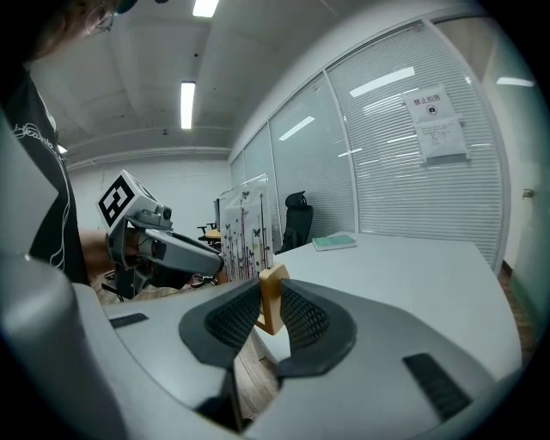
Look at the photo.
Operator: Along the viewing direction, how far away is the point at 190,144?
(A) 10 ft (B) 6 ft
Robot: A
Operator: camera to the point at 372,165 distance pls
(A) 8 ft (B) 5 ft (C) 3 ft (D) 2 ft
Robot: C
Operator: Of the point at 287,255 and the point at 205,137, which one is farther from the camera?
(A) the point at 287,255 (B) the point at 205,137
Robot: B
